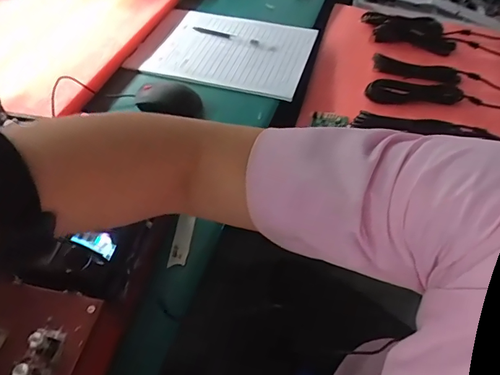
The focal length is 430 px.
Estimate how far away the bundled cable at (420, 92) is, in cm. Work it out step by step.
Endpoints: (364, 92), (463, 93)
Physical size ≈ 16.4 cm
Size in the image = √((463 - 364)² + (93 - 92)²) = 99 px
Depth = focal length × physical size / size in the image = 430 × 16.4 / 99 = 71.2 cm
